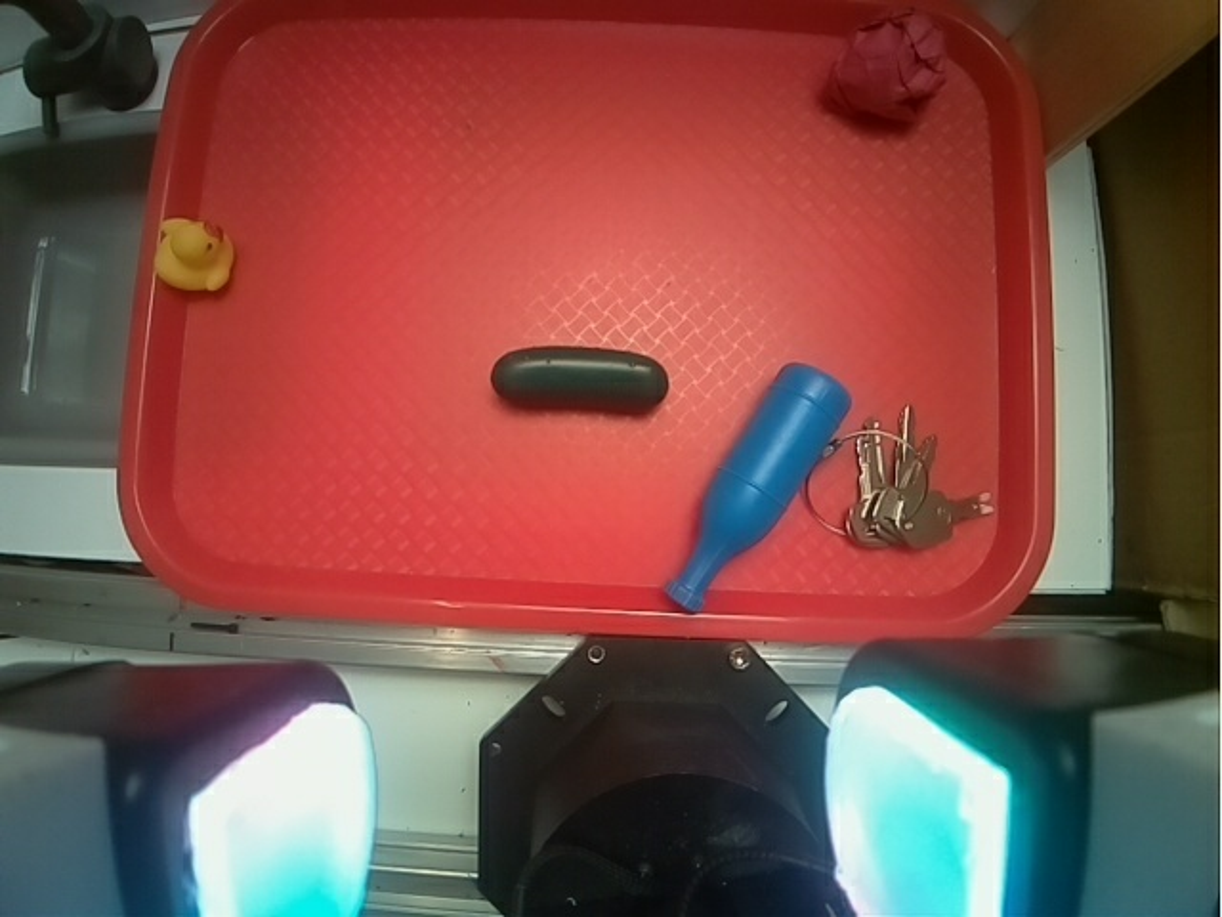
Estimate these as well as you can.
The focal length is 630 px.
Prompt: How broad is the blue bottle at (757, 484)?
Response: About 0.031 m.

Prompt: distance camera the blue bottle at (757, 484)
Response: About 0.249 m.

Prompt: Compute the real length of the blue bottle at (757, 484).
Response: About 0.110 m.

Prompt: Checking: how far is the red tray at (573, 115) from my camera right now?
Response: About 0.291 m.

